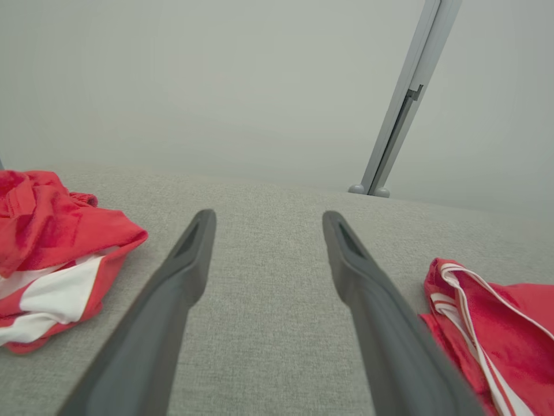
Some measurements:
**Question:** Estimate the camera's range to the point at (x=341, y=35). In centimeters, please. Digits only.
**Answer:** 55.6

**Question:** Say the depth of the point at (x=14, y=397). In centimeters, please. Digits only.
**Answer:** 15.8

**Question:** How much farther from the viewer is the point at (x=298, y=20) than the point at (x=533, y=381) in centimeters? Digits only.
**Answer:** 35.6

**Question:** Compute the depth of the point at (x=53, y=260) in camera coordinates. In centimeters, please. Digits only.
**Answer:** 19.8

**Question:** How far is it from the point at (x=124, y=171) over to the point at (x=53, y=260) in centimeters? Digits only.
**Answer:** 23.5

